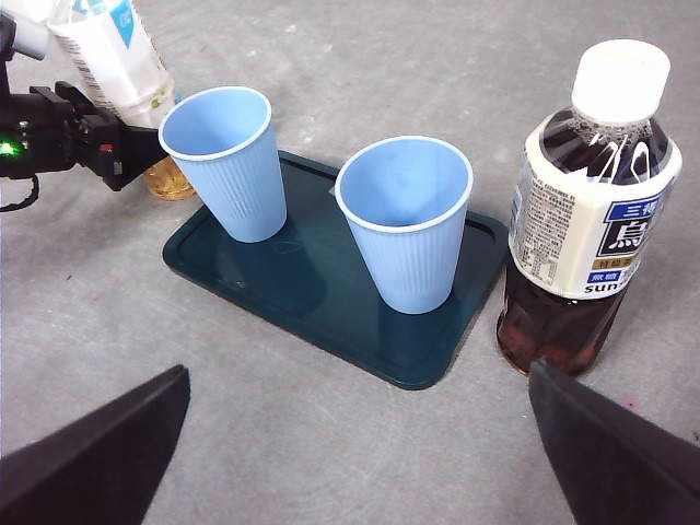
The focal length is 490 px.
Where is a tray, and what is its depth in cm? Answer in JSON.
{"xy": [304, 279], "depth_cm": 39.0}
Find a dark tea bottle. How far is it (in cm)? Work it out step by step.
Position in the image: (602, 166)
Edges: (520, 179), (647, 234)
Apparent size = sqrt((647 - 520)^2 + (234 - 179)^2) = 138 px
Actual size: about 5.7 cm
Depth = focal length * actual size / apparent size = 490 * 5.7 / 138 = 20.2 cm
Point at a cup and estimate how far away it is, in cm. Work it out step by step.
Position in the image: (401, 188)
Edges: (382, 297), (413, 136)
Apparent size = sqrt((413 - 382)^2 + (297 - 136)^2) = 164 px
Actual size: about 11.2 cm
Depth = focal length * actual size / apparent size = 490 * 11.2 / 164 = 33.5 cm
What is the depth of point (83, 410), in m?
0.35
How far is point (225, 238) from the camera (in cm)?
42.8
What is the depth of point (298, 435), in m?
0.32
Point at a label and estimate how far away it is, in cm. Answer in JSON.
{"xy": [580, 230], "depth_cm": 20.8}
